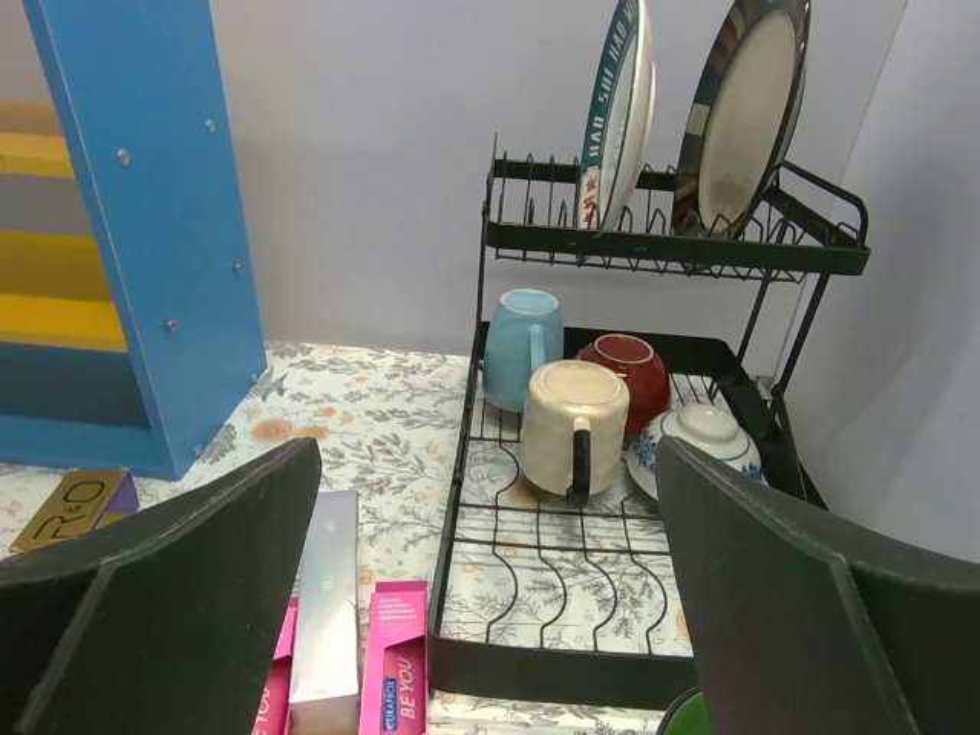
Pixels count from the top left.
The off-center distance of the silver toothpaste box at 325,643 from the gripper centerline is 9.8 centimeters left.
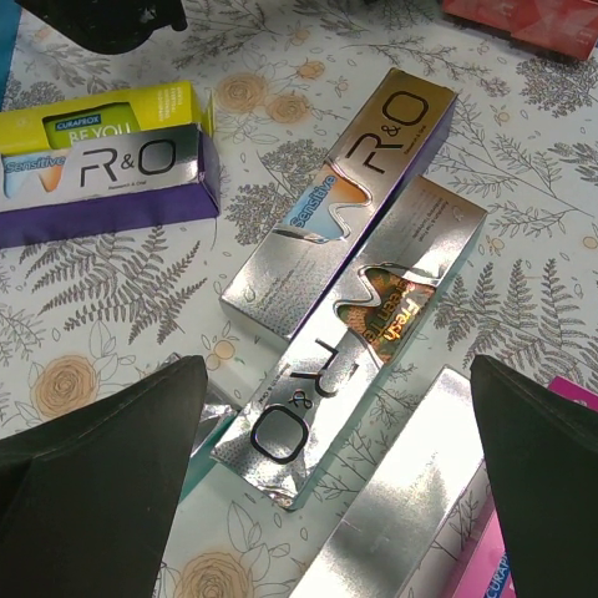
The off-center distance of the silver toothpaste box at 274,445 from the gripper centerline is 2.9 centimeters left.
